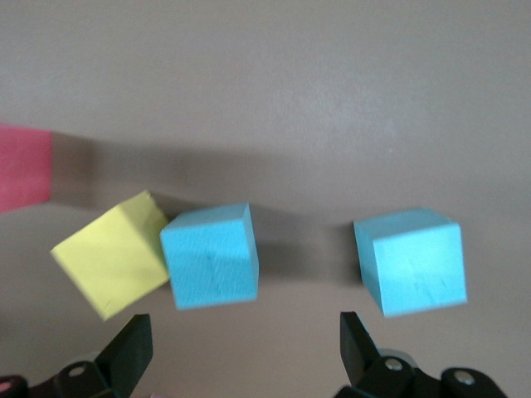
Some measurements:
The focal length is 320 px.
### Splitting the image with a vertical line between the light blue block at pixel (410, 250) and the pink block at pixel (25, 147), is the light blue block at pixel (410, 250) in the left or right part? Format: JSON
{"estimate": "right"}

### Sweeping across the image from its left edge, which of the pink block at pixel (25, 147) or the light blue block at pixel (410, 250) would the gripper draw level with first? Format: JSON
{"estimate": "the pink block"}

